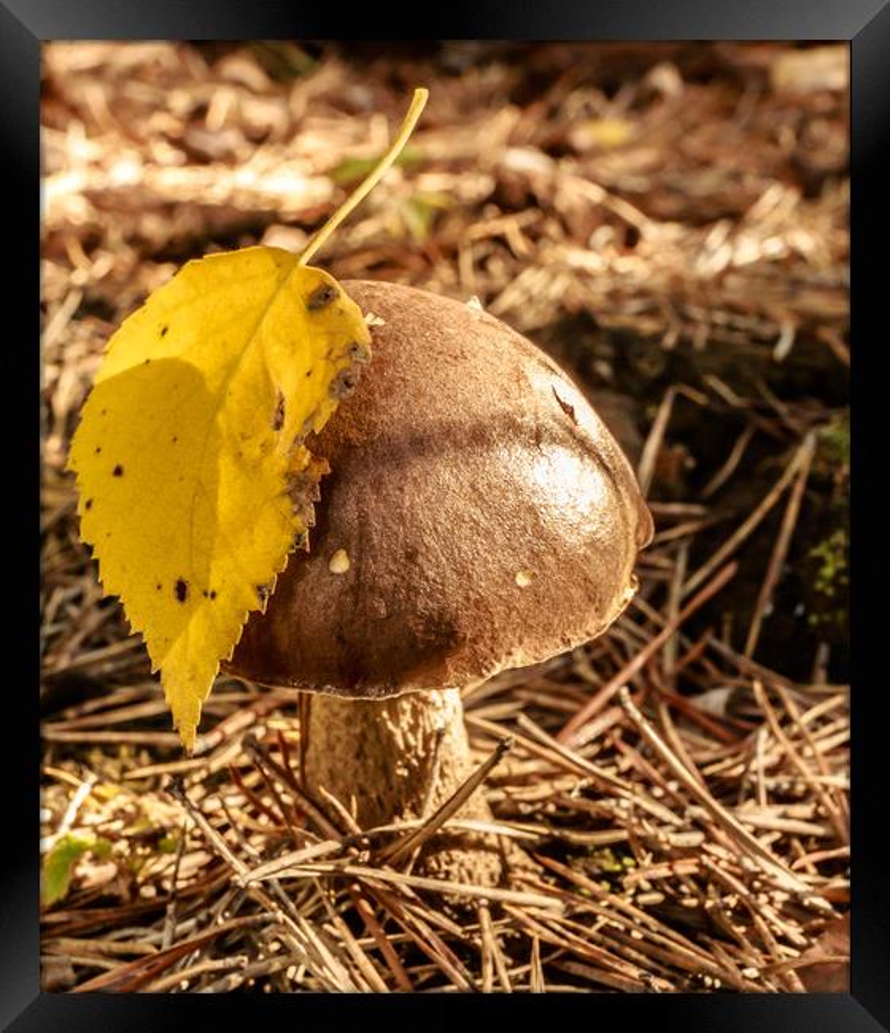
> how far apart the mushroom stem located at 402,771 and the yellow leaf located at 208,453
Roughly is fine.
I'd say 7 centimetres.
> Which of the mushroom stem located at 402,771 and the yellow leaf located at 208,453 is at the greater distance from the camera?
I think the mushroom stem.
